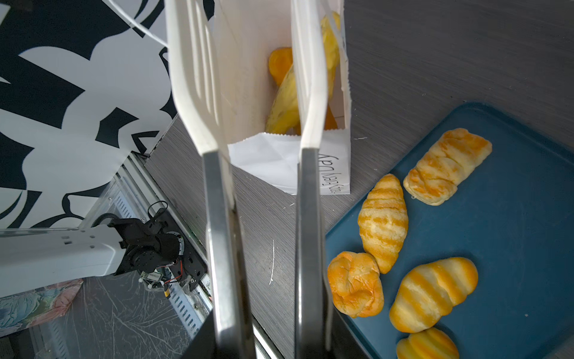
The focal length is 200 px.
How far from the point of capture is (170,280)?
1.469ft

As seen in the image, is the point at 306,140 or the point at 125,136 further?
the point at 125,136

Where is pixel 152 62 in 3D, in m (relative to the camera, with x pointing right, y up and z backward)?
(-0.305, 0.282, -0.504)

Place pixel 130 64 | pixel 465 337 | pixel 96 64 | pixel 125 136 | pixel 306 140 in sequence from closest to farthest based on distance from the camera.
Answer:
pixel 306 140, pixel 465 337, pixel 96 64, pixel 130 64, pixel 125 136

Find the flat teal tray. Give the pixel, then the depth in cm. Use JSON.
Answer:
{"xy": [512, 232], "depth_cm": 27.7}

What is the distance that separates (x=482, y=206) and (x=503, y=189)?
35 mm

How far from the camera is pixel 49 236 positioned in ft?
0.88

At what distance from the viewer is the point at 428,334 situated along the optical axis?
0.899 ft

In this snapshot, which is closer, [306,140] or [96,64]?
[306,140]

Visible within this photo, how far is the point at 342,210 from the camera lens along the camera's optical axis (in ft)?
1.20

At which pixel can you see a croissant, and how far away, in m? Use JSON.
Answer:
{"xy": [383, 220], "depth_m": 0.293}

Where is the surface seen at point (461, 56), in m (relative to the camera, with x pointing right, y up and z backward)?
(0.320, 0.200, -0.343)

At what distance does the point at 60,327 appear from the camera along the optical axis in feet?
1.83

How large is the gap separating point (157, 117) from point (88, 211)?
344 mm

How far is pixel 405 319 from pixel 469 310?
92 millimetres

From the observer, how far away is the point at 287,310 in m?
0.37

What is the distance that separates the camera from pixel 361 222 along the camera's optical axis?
320 millimetres

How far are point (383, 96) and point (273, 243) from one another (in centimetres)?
33.6

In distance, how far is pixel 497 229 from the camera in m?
0.28
